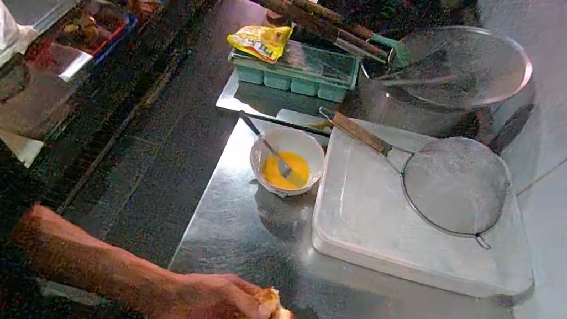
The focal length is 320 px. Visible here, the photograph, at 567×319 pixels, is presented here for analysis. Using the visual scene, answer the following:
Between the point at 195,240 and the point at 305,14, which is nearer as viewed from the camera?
the point at 195,240

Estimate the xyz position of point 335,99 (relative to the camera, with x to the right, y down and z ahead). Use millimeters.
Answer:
(131, -152, 795)

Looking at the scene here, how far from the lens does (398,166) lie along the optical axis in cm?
59.7

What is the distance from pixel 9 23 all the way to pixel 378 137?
1.15 metres

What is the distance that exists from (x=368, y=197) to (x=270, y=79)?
416 mm

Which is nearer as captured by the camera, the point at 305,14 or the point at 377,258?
the point at 377,258

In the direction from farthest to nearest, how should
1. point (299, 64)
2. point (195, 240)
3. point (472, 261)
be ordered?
point (299, 64), point (195, 240), point (472, 261)

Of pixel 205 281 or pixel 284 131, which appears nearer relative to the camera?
pixel 205 281

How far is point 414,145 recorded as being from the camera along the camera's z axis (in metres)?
0.61

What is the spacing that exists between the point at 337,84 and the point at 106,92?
43.23 inches

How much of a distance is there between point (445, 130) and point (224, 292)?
1.855ft

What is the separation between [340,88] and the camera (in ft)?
2.53

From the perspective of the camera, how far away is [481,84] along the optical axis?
0.60 metres

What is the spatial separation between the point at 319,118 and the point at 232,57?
0.882ft

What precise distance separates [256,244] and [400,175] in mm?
302

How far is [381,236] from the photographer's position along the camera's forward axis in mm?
519

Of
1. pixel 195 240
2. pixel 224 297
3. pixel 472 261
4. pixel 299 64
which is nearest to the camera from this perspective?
pixel 224 297

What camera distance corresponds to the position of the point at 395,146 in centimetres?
62.1

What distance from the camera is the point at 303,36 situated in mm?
781

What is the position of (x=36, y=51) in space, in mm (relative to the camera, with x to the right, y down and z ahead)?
(-952, -416, 1220)

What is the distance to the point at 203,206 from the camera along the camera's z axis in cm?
62.8

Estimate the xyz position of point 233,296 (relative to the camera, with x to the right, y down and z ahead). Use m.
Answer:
(-0.060, 0.166, 0.382)

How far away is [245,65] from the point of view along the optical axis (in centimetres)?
80.9
